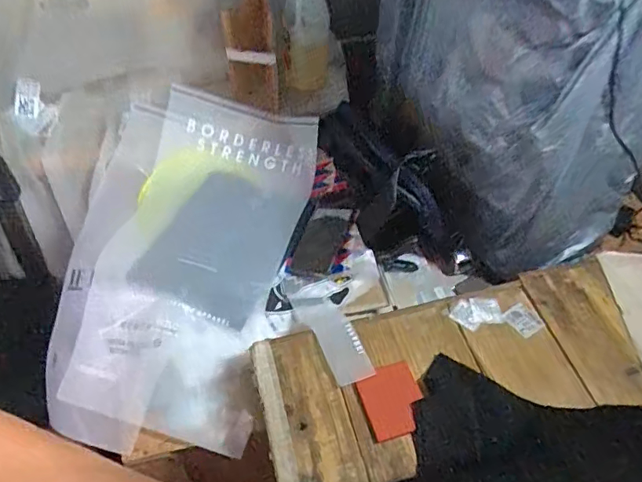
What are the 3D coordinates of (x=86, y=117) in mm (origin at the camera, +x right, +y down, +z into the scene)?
(-499, -263, 1095)

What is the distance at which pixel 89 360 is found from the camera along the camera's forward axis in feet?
2.736

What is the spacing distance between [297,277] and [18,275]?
65.9 centimetres

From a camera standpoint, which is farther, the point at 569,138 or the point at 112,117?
the point at 112,117

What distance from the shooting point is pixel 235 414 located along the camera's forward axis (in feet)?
2.388

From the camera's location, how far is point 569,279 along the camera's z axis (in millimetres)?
784

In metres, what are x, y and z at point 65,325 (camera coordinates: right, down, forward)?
(-0.453, 0.149, 0.911)

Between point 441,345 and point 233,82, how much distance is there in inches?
27.27

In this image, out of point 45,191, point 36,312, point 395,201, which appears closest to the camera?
point 395,201

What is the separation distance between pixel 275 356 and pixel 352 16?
736mm

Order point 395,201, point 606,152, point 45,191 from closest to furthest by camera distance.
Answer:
point 606,152 < point 395,201 < point 45,191

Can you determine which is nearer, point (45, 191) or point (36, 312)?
point (45, 191)

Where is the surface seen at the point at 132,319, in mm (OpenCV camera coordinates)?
(-295, 123, 802)

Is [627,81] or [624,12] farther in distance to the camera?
[627,81]

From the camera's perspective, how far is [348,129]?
973 mm

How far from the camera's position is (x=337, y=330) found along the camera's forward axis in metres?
0.759

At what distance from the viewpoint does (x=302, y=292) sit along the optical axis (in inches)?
34.09

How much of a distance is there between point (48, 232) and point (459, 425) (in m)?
0.883

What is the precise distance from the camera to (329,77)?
1.088m

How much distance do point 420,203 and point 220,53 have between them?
1.648 ft

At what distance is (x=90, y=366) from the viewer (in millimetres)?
835

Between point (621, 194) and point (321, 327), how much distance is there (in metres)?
0.522

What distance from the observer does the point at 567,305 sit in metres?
0.753
